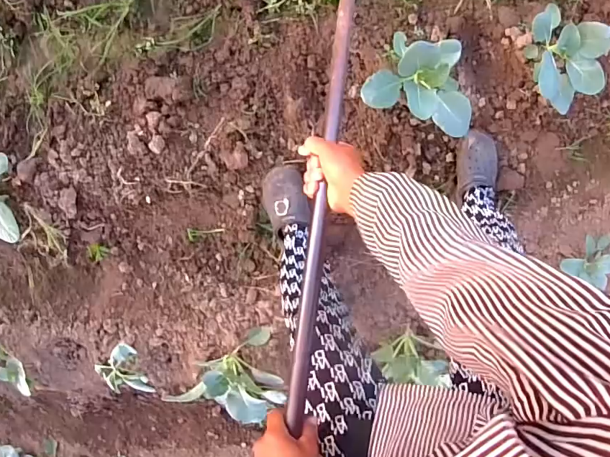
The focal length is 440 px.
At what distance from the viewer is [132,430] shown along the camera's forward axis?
1.405 meters

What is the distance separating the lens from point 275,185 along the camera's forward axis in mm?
1053

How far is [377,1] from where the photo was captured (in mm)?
891

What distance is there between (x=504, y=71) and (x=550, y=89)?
130 millimetres

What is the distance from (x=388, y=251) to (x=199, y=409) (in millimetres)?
1164

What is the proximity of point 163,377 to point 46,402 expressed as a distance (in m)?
0.596

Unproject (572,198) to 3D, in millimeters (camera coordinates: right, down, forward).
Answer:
(734, -53, 1059)

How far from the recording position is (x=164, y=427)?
1422 millimetres

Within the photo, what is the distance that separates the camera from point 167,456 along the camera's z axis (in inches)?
55.85

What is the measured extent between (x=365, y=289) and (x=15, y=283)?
108.2 cm

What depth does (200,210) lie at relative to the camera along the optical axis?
3.649 ft

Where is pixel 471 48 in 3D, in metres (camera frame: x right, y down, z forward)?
(0.395, -0.414, 0.922)

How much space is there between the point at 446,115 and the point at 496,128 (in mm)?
195

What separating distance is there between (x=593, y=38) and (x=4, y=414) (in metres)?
2.379

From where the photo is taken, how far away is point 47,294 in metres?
1.200

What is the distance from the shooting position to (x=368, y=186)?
0.500 meters

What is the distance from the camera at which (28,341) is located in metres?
1.190

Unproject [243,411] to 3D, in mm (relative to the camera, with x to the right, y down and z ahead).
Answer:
(-169, 506, 1126)
